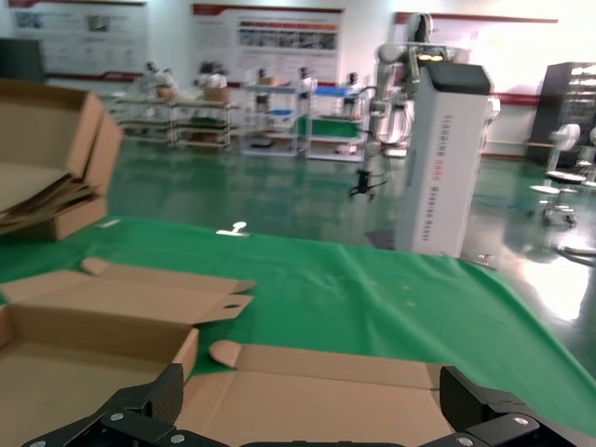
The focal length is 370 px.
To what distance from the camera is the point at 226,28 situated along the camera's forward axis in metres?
5.661

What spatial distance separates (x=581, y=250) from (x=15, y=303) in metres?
3.606

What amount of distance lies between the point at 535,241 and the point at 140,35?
6099 mm

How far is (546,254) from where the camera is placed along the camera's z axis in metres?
2.821

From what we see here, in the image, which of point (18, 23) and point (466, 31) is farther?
point (18, 23)

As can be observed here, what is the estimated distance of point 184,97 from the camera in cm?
576.5

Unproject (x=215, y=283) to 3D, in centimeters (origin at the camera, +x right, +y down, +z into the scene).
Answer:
(-14.5, 10.0, 62.8)

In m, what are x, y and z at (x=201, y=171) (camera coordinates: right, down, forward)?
(-1.248, -0.681, 4.632)

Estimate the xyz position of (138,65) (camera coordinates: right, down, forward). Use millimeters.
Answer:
(-2608, -2579, 5836)

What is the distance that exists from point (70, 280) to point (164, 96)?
5845 millimetres

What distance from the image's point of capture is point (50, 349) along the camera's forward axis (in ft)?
1.467

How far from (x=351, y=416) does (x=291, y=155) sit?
541.9cm

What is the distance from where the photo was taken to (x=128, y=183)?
3901 mm

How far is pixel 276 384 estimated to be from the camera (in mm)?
415

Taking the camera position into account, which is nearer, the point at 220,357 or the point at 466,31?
the point at 220,357

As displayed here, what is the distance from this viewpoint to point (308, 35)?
5.613 metres

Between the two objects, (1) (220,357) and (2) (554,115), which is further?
(2) (554,115)

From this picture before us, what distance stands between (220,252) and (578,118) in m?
5.545

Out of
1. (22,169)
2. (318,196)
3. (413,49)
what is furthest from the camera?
(318,196)

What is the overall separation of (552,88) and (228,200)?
4557 millimetres

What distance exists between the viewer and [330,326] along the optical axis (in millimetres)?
534

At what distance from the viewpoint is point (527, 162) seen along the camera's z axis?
5445 mm

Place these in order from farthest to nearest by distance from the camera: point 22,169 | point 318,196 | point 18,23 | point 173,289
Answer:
point 18,23
point 318,196
point 22,169
point 173,289
